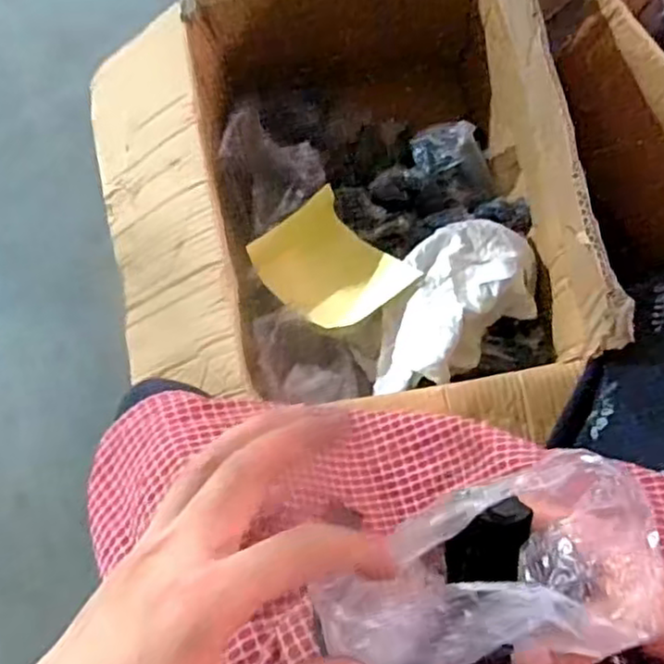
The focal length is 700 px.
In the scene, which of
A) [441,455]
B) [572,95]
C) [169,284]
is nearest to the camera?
[441,455]

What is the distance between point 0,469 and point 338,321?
26.71 inches

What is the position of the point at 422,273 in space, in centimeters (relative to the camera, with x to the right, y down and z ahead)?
(10.3, -6.6, 79.0)

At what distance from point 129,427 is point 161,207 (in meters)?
0.282

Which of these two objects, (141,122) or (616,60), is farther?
(141,122)

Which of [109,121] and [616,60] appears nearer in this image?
[616,60]

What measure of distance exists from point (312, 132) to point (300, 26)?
12.6cm

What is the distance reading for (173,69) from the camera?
0.802 m

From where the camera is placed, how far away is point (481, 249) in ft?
2.675

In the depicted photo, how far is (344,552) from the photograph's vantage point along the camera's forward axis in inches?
11.02

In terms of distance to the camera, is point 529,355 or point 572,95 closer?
point 572,95

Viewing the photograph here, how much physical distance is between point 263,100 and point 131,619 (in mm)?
748

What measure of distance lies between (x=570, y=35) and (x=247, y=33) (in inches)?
14.88

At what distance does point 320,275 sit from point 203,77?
0.271 m

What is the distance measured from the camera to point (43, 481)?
1.128m

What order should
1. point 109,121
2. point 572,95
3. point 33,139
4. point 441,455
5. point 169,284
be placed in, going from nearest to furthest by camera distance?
point 441,455, point 572,95, point 169,284, point 109,121, point 33,139

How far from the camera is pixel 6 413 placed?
117.5 centimetres

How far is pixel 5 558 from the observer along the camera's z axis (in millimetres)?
1075

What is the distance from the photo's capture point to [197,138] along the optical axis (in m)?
0.771

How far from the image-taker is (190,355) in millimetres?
728

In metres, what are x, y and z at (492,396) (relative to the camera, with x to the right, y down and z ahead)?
(0.159, 0.064, 0.684)

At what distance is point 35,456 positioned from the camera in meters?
1.146

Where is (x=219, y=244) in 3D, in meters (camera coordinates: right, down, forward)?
(-0.116, -0.089, 0.731)
